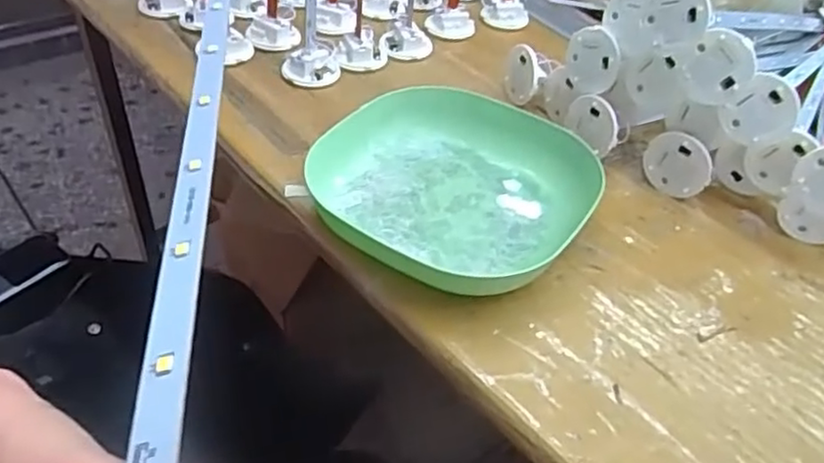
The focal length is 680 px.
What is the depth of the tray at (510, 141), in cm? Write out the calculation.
Endpoints: (328, 129), (566, 248)
True span ≈ 14.6 cm
Span in pixels = √((566 − 328)² + (248 − 129)²) = 266 px
Depth = focal length × true span ÷ span in pixels = 680 × 14.6 ÷ 266 = 37.3 cm
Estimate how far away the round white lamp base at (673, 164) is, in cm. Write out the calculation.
Endpoints: (642, 165), (712, 165)
True span ≈ 4.1 cm
Span in pixels = 712 − 642 = 70 px
Depth = focal length × true span ÷ span in pixels = 680 × 4.1 ÷ 70 = 39.8 cm
